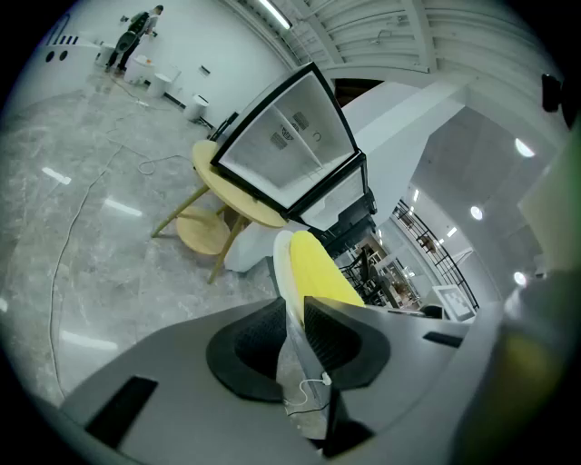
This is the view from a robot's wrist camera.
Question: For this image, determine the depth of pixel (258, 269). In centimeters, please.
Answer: 110.3 centimeters.

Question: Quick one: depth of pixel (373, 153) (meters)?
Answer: 0.659 meters.

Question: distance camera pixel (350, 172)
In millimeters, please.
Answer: 568 millimeters.

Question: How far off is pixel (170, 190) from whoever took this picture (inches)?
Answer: 38.4 inches.

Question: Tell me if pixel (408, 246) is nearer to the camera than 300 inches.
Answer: Yes.

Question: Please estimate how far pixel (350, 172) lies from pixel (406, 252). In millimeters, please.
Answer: 6107 millimeters.

